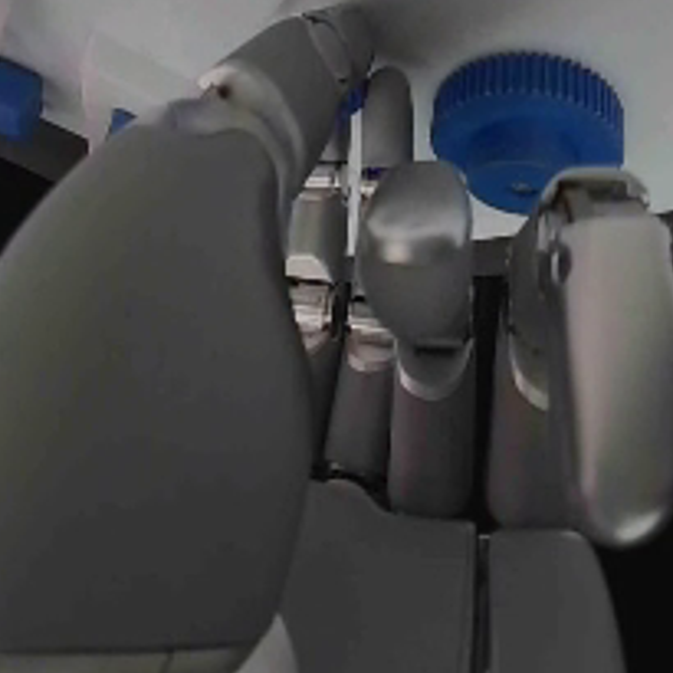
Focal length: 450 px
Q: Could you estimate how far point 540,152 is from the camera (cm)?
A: 11.2
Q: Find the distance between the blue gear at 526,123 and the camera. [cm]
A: 11.1
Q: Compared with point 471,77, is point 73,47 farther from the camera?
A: Yep.
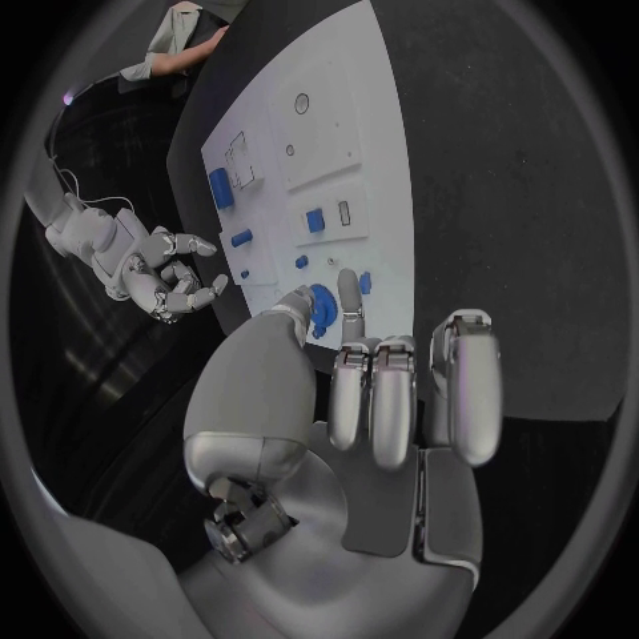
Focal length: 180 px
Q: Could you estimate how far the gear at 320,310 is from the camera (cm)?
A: 26.5
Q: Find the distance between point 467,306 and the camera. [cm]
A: 16.4
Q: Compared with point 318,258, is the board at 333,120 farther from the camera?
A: Nope.
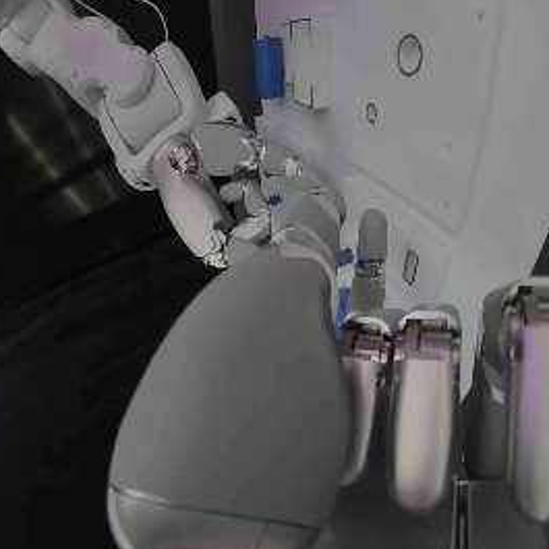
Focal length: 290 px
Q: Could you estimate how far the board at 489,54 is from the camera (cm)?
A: 9.6
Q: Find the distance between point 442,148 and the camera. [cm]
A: 13.8
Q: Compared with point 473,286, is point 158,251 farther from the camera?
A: Yep.
